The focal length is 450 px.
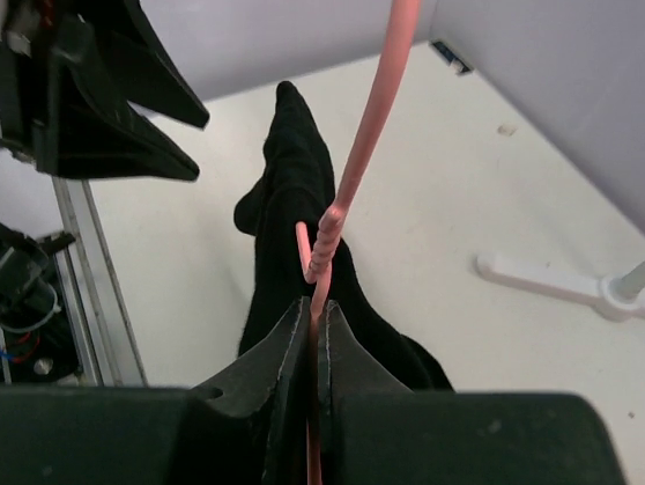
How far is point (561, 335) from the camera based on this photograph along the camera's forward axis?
0.557 metres

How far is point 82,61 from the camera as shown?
0.190m

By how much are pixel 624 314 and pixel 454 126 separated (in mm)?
391

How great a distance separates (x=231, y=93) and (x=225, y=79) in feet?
0.106

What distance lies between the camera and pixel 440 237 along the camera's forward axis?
2.090 feet

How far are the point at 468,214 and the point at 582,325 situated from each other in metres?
0.213

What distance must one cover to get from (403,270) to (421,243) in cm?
5.2

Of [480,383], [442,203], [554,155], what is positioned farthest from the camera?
[554,155]

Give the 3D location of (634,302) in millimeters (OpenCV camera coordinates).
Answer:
(395, 76, 554)

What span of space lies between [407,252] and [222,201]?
0.274 meters

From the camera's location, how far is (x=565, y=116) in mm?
725

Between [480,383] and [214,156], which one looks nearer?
[480,383]

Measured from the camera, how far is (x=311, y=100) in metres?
0.793

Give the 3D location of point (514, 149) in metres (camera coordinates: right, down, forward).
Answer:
(0.319, -0.153, 0.743)

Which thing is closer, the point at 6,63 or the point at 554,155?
the point at 6,63

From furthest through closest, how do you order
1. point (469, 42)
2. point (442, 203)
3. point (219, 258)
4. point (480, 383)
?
point (469, 42), point (442, 203), point (219, 258), point (480, 383)

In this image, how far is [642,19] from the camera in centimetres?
57.3

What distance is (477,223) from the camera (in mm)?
654

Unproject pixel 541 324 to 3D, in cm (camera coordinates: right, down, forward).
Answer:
(28.0, 10.5, 56.5)

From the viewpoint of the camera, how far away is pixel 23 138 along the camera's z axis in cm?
22.8

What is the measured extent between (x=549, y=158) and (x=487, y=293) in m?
0.297

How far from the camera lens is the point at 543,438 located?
3.1cm

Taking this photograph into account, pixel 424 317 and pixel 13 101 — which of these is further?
pixel 424 317
